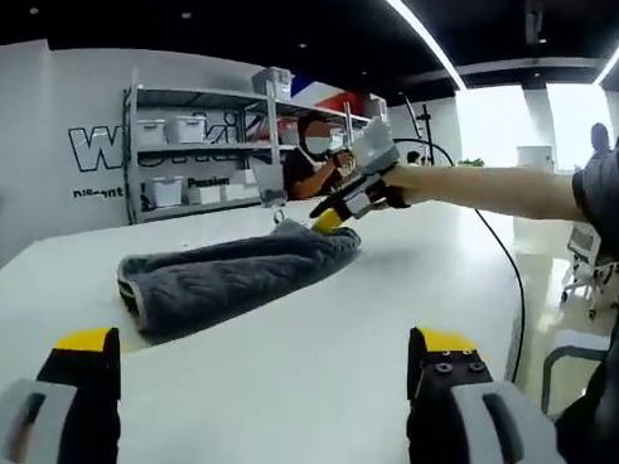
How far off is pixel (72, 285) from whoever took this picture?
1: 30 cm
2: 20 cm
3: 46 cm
1: 30 cm
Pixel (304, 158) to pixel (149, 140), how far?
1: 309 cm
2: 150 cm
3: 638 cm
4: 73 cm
2: 150 cm
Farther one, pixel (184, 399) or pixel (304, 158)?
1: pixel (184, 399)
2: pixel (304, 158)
2: pixel (304, 158)
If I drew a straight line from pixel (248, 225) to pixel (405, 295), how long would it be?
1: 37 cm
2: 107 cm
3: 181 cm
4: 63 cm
4: 63 cm
